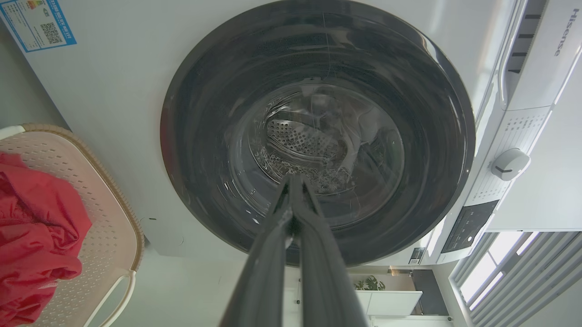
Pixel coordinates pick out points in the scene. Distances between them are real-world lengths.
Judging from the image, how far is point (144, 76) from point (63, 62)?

~13.2 centimeters

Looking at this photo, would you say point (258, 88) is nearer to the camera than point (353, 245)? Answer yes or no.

yes

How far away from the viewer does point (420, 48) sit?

~25.4 centimeters

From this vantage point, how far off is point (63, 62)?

~31.0 centimeters

